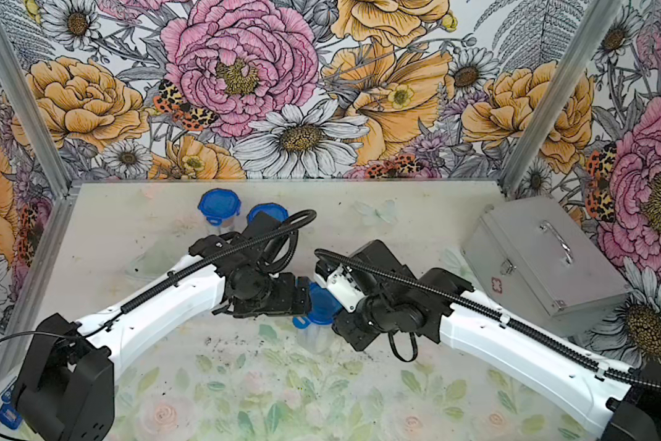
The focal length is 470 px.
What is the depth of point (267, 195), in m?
1.234
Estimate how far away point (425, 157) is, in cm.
123.0
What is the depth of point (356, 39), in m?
0.978
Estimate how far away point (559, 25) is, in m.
0.955
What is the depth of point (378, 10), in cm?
93.3
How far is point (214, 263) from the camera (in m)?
0.587
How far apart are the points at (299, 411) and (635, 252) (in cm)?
67.9
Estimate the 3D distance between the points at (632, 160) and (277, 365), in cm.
76.2
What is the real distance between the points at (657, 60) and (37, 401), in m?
1.068
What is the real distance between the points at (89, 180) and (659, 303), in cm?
127.1
